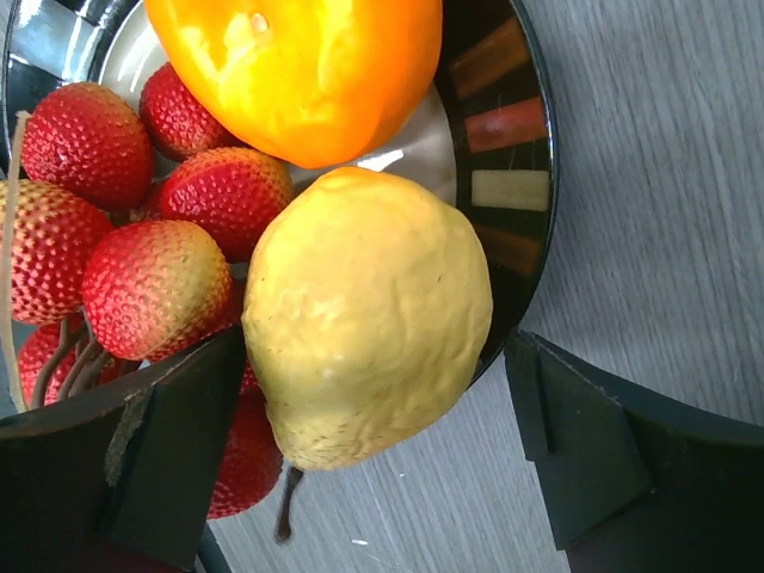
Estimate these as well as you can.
The width across the lemon located at 370,309 works out to 0.069 meters.
The camera depth at the lemon located at 370,309 is 0.113 meters.
